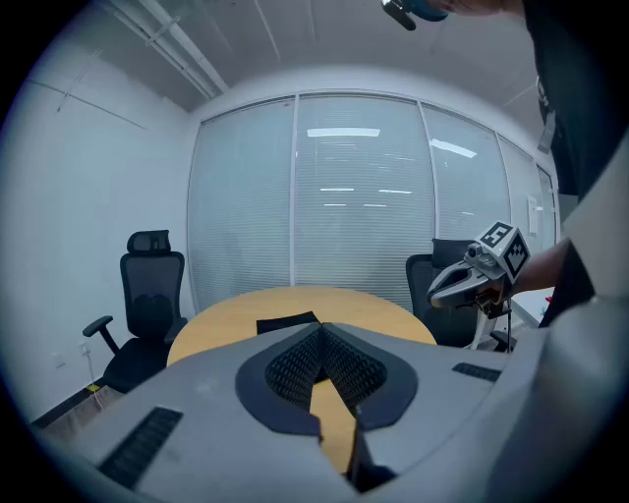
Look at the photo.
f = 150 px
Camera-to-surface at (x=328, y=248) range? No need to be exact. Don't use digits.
One hundred five centimetres.

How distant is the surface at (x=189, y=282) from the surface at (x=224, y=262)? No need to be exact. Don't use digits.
Fifty-three centimetres.

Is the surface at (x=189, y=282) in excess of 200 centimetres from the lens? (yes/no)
No.

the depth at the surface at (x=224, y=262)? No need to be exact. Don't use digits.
One hundred fifteen centimetres.

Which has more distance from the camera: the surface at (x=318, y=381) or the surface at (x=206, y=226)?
The surface at (x=206, y=226).

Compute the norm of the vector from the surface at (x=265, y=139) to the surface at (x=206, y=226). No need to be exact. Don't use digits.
Ninety centimetres.

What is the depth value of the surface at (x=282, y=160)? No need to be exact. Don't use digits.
One hundred two centimetres.

